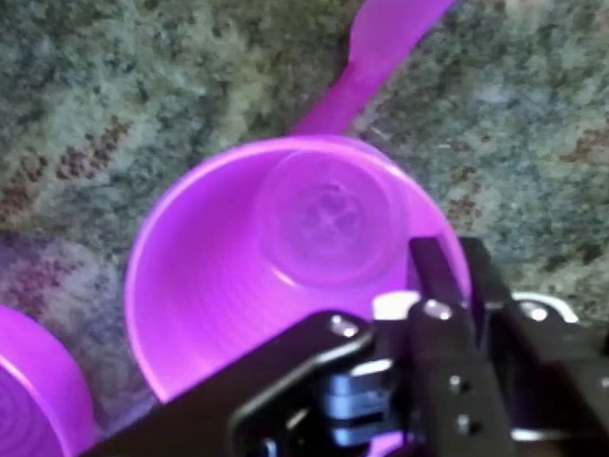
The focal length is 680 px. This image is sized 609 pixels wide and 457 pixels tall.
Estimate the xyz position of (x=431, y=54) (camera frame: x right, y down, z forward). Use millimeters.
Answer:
(44, -60, 231)

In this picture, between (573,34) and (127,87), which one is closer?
(573,34)

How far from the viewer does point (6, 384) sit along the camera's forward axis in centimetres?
27.9

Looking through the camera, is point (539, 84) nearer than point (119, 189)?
Yes

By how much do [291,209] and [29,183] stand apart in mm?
107

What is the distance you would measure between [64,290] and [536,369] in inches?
8.17

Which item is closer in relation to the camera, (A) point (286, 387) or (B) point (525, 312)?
(A) point (286, 387)

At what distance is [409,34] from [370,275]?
83 mm

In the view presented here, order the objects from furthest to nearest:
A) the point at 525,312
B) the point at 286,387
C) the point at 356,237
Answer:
the point at 356,237 → the point at 525,312 → the point at 286,387

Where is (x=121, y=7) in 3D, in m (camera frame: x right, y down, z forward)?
(-0.064, -0.077, 0.237)

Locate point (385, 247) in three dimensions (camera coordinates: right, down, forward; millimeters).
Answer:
(27, 6, 220)

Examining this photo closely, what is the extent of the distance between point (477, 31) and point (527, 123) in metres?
0.036

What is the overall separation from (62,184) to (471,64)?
0.156 m

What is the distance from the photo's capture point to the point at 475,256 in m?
0.154

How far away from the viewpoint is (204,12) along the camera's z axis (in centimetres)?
23.5

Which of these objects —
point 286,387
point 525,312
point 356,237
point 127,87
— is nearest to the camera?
point 286,387

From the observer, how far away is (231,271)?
0.679 ft

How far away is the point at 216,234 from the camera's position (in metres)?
0.197

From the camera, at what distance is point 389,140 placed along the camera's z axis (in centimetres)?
24.0

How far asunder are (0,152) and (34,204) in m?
0.023

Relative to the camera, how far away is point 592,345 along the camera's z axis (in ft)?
0.385

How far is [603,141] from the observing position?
0.764ft

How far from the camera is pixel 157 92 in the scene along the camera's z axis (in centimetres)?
24.4
